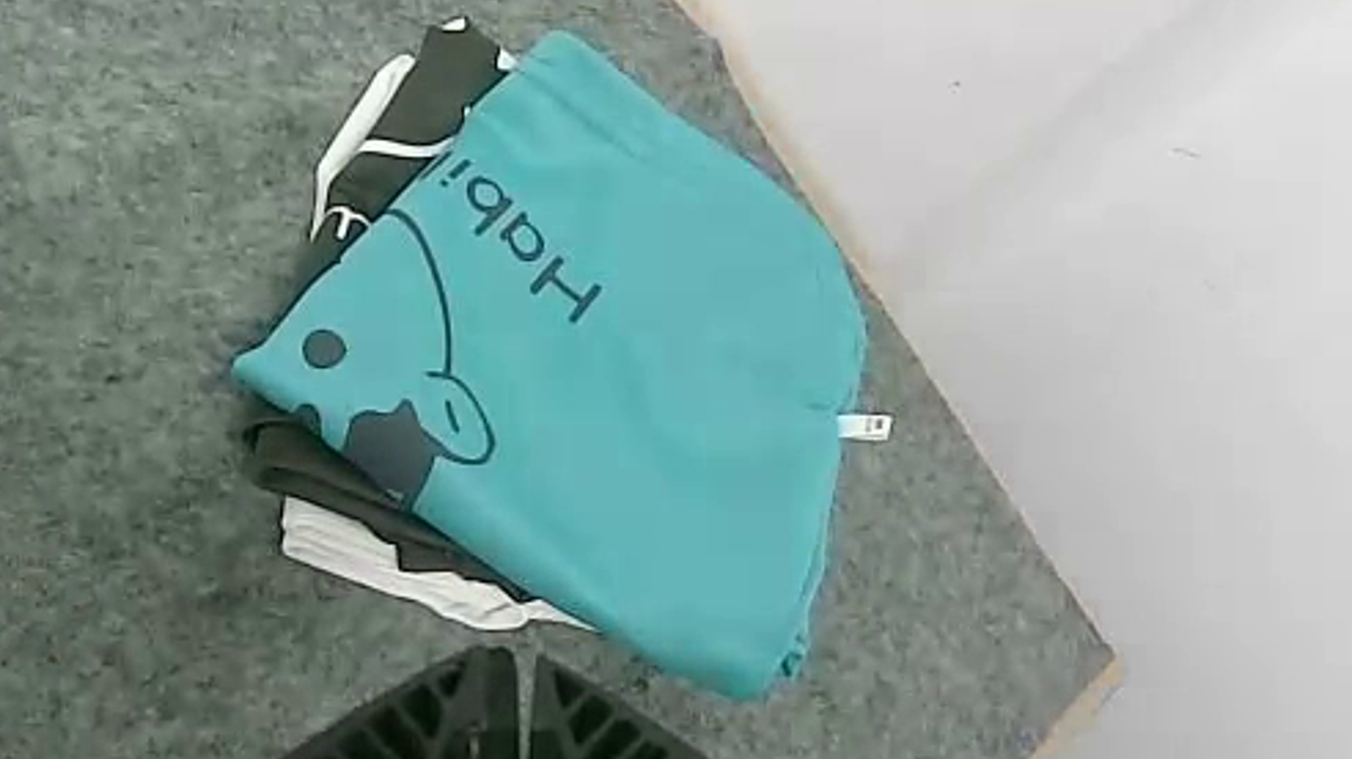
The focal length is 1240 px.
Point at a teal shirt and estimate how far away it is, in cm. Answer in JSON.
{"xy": [616, 345], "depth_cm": 32.8}
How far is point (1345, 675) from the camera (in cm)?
48.1
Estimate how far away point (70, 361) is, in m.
0.303
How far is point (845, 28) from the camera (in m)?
0.496
